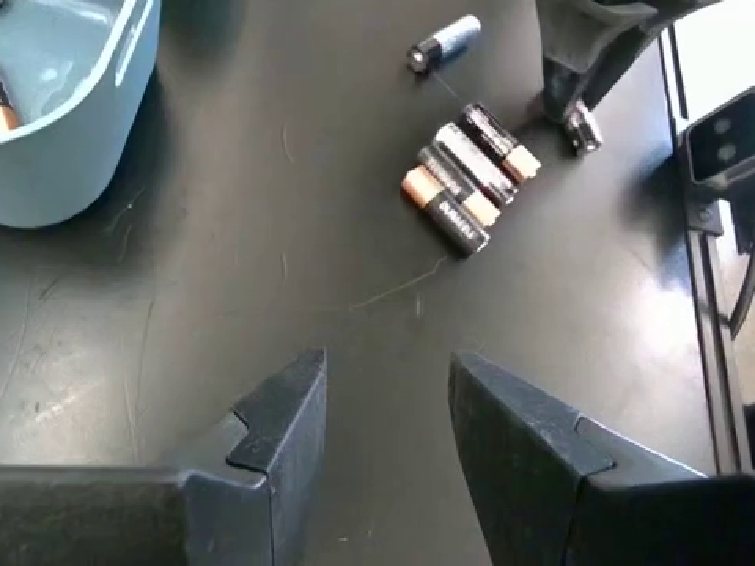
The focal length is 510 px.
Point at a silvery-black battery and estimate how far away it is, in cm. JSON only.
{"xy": [478, 165], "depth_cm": 25.8}
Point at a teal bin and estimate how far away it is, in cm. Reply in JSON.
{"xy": [16, 180], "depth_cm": 15.0}
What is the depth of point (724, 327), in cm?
27.6
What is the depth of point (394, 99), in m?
0.270
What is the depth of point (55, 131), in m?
0.137
